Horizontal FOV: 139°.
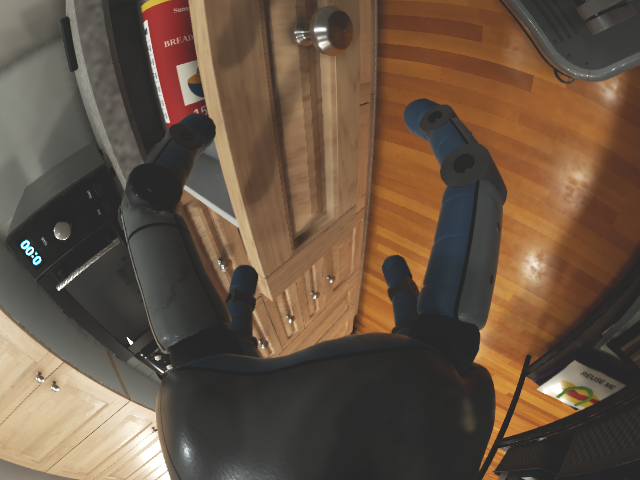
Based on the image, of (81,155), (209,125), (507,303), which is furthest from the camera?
(507,303)

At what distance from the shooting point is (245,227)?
0.191 meters

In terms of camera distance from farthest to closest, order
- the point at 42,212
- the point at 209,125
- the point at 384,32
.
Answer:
the point at 384,32
the point at 42,212
the point at 209,125

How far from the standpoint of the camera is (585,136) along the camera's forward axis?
1.522ft

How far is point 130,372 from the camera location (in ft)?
3.346

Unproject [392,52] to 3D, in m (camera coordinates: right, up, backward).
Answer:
(0.259, 0.671, -0.757)

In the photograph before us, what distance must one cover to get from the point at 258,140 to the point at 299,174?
2.27 inches

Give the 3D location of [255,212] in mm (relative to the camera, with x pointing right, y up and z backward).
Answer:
(-46, 20, -184)

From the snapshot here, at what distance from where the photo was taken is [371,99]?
90.5 centimetres

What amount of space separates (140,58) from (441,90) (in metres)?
0.884

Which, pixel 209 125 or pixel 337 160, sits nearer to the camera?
pixel 209 125

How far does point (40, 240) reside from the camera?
0.306 meters

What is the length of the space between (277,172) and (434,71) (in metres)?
0.848

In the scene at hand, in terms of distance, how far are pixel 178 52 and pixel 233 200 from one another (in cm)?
21.9

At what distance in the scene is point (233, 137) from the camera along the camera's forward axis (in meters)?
0.142

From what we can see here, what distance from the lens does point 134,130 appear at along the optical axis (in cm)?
33.8

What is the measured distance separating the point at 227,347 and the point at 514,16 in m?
0.853

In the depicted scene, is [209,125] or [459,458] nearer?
[459,458]

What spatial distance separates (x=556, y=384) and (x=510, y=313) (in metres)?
0.456

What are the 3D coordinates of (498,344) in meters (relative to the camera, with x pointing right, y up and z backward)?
(0.985, -0.577, -1.151)

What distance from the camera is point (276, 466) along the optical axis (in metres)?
0.025

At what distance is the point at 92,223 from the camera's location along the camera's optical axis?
1.305 feet

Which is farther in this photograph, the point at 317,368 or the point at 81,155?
the point at 81,155
